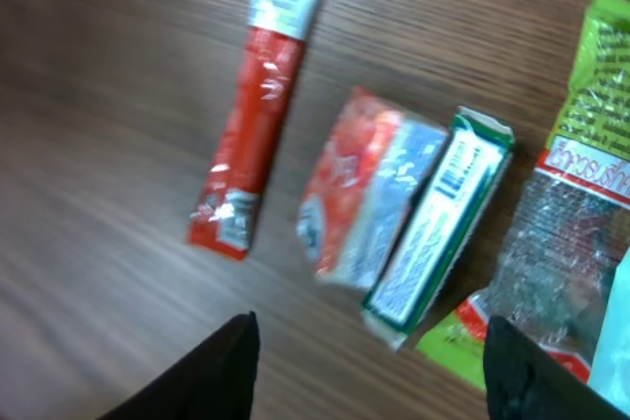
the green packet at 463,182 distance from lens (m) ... 0.172
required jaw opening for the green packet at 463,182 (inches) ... 0.9
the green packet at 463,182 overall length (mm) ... 102
